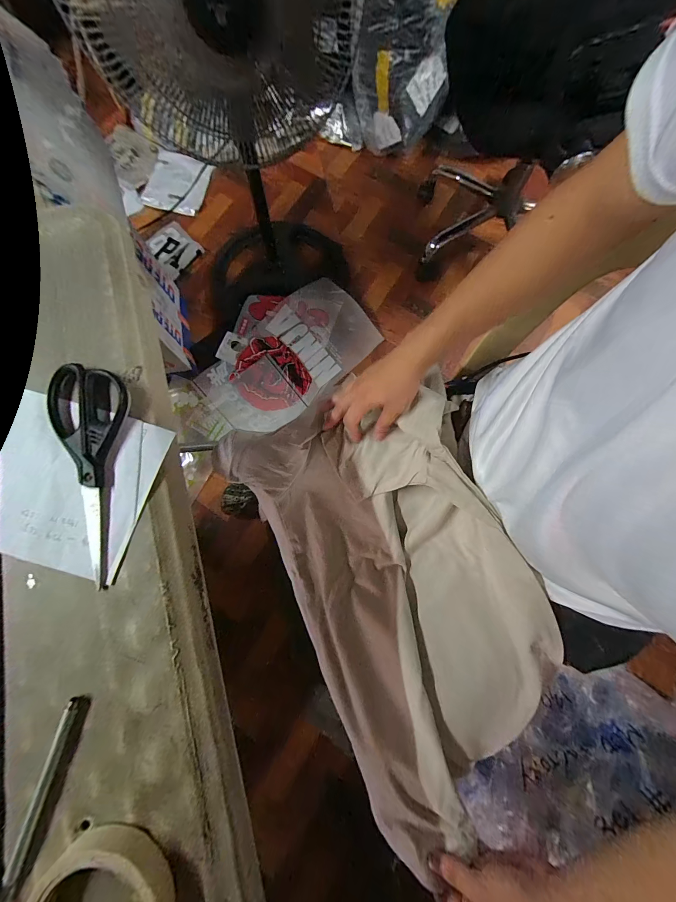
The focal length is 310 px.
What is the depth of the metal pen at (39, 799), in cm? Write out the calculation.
Edge pixels: (82, 696), (7, 901)
Physical span across the line of sight ≈ 15.8 cm
Span in the image = √((82 - 7)² + (901 - 696)²) = 218 px
Depth = focal length · physical span / span in the image = 310 · 15.8 / 218 = 22.5 cm
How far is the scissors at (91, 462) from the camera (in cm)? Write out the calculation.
Edge pixels: (121, 377), (95, 583)
Physical span across the line of sight ≈ 17.8 cm
Span in the image = √((121 - 95)² + (583 - 377)²) = 208 px
Depth = focal length · physical span / span in the image = 310 · 17.8 / 208 = 26.5 cm
